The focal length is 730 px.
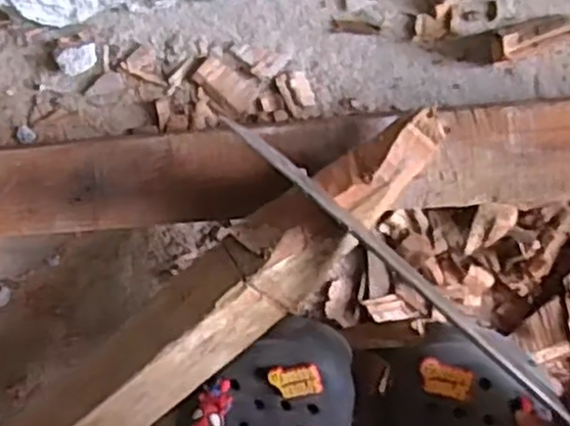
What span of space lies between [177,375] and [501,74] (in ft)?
0.94

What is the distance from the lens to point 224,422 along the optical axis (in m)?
0.49

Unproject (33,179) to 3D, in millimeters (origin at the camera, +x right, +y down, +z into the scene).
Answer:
(-174, -23, 483)

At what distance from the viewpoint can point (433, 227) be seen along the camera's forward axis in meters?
0.52

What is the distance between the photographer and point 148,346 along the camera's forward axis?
44.0cm

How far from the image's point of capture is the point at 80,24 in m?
0.50

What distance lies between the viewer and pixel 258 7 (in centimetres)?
50.2

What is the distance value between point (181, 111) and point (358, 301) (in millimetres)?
179

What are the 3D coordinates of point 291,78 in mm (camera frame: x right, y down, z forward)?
(2, -94, 505)

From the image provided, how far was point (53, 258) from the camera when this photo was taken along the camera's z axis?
532 millimetres

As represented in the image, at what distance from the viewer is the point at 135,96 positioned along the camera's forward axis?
51.0 cm

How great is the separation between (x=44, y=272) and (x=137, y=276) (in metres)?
0.07

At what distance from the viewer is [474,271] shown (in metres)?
0.52

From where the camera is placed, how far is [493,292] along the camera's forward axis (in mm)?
529

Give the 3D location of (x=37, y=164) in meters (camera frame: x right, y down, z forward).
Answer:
(-0.170, -0.033, 0.481)

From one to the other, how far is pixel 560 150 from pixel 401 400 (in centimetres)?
21.1
